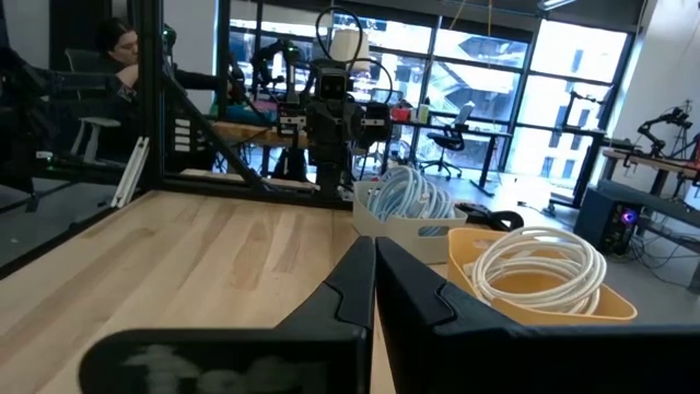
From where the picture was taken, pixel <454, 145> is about 4.2m away.
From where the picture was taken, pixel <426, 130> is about 4.2m away.
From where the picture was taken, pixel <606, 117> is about 4.1m away.
